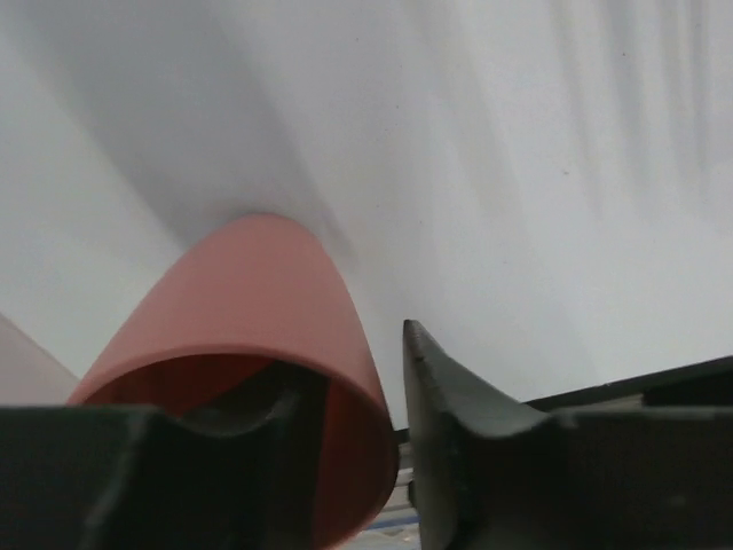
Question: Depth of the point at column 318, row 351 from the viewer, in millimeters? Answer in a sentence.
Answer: The depth is 107 millimeters.

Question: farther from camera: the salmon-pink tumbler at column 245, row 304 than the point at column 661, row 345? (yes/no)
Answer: No.

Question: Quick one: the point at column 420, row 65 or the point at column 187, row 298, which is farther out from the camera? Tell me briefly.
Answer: The point at column 420, row 65, by depth.

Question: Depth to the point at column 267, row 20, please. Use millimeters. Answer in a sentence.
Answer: That's 141 millimeters.

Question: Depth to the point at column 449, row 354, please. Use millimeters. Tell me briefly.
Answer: 224 millimeters or so.

